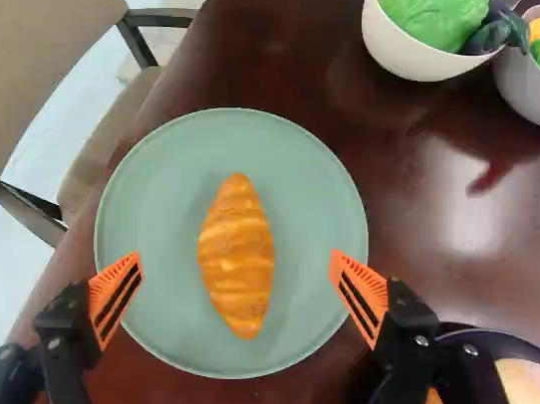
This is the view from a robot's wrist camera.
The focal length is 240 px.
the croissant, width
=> 65 mm
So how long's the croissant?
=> 142 mm
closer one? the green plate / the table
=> The green plate
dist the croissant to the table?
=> 320 mm
